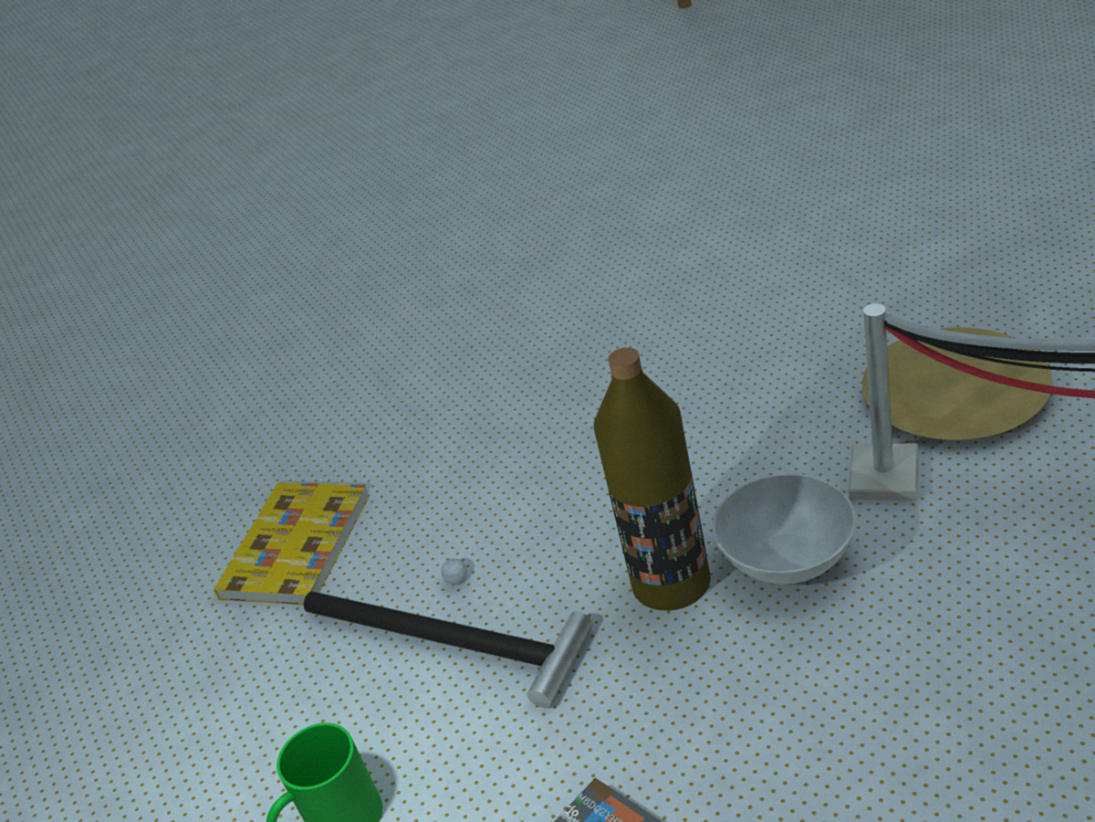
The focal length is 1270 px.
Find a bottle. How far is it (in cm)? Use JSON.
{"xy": [651, 488], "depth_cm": 125.7}
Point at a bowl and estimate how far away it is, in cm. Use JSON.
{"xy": [784, 527], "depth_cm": 142.0}
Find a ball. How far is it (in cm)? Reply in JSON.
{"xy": [453, 571], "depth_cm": 144.7}
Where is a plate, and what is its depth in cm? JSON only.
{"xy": [956, 394], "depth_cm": 153.7}
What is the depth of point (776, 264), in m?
1.845
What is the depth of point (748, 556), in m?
1.395
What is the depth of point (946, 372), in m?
1.572
